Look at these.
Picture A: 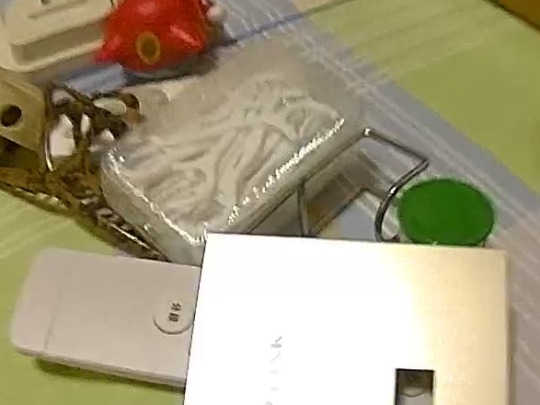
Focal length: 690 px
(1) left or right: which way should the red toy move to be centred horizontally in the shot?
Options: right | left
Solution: right
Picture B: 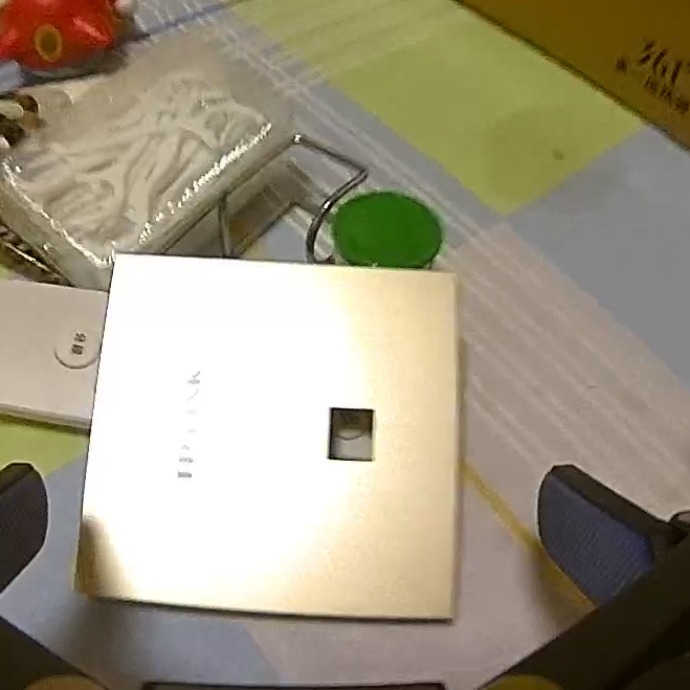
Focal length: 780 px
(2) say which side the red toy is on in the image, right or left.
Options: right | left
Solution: left
